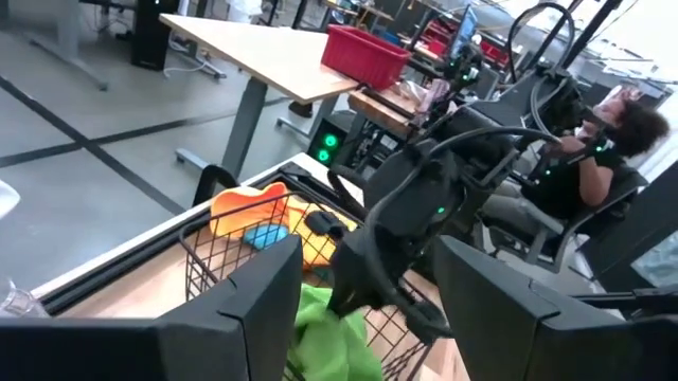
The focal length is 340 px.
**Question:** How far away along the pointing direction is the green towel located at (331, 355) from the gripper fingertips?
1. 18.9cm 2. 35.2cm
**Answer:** 1

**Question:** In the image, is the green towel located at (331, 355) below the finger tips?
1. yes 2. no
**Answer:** 1

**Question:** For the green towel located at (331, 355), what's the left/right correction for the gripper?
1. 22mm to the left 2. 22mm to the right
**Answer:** 1

